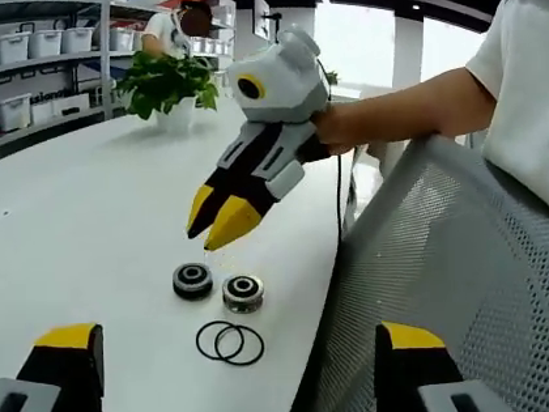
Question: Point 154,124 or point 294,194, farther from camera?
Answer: Point 154,124 is further.

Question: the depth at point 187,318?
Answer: That's 9.7 inches.

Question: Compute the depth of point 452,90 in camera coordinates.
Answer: The depth is 10.7 inches.

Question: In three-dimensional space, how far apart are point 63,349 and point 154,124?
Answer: My estimate is 44.9 inches.

